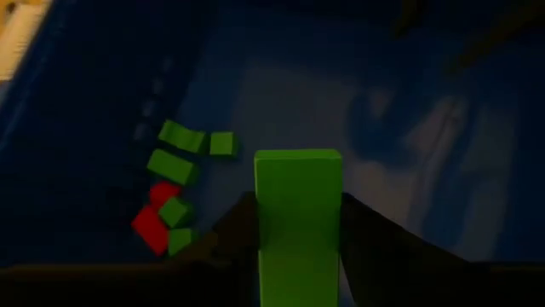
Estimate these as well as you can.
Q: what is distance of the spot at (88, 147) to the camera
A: 0.275 metres
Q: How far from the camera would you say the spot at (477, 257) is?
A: 0.296 metres
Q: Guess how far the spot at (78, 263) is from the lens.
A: 0.265 metres
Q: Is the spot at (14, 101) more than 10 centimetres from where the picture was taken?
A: yes
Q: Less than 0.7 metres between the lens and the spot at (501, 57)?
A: yes
